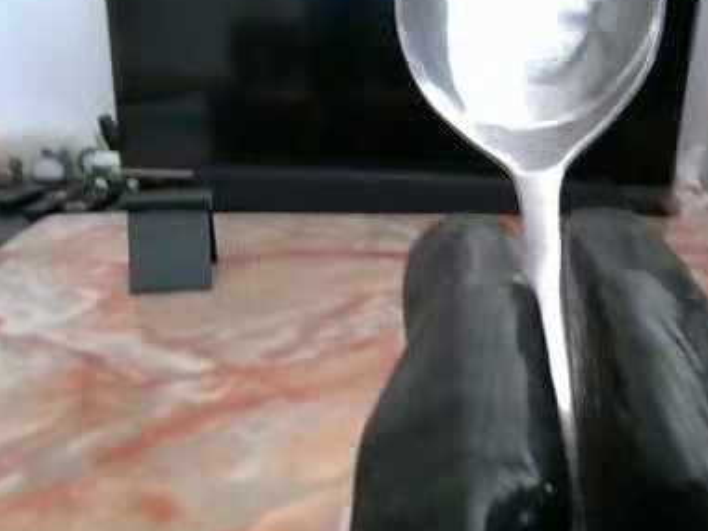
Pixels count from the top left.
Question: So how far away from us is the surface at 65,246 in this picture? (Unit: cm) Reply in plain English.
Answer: Looks like 76.0 cm.

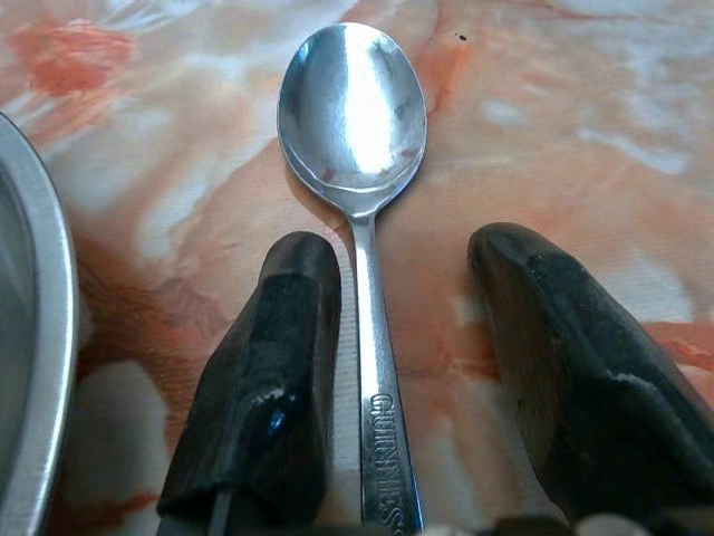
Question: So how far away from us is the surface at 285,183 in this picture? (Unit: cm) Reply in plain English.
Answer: Looks like 12.2 cm.

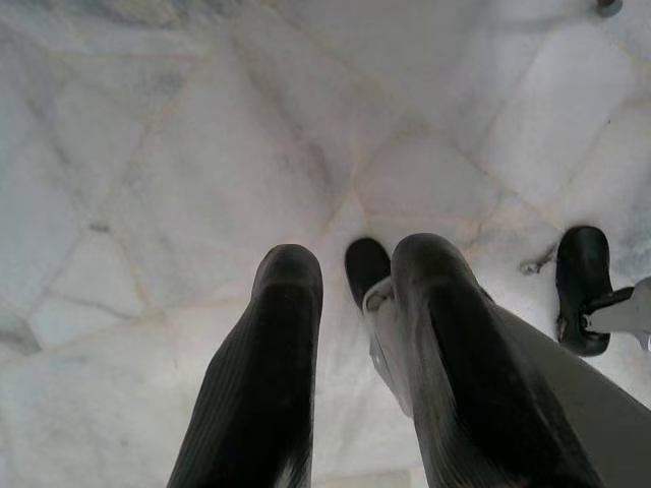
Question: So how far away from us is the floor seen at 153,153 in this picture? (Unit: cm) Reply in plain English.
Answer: Looks like 65.4 cm.

